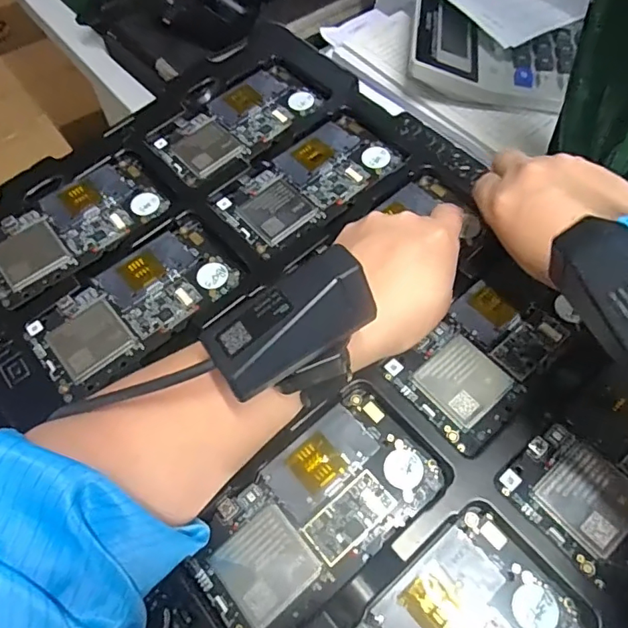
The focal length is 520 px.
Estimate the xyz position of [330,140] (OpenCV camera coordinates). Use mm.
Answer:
(12, -127, 377)

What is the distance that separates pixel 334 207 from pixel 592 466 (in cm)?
21.6

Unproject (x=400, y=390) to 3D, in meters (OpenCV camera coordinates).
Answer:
(0.048, 0.043, 0.290)

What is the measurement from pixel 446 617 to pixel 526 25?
423mm

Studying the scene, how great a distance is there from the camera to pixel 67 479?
0.618 feet

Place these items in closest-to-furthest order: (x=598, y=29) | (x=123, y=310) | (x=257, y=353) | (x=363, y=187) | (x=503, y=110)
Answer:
(x=257, y=353) → (x=598, y=29) → (x=123, y=310) → (x=363, y=187) → (x=503, y=110)

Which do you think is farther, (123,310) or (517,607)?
(123,310)

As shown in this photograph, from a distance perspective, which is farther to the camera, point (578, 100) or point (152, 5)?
point (152, 5)

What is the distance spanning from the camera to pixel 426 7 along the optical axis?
431mm

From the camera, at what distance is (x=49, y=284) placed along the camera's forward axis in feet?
1.10

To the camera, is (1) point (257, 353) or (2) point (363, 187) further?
(2) point (363, 187)

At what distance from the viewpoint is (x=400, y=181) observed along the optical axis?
353 millimetres

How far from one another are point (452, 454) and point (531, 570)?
0.204 ft

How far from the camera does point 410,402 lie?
28.7cm

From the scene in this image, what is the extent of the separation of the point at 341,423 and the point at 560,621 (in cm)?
13.3

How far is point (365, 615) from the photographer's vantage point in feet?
0.79

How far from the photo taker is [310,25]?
1.670 feet

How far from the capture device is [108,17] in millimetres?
517

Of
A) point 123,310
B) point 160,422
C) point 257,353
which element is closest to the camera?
point 257,353

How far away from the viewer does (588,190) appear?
0.25 metres

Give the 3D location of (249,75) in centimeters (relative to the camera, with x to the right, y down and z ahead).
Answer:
(-5.2, -19.2, 41.7)

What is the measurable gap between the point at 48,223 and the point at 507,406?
32.0 cm
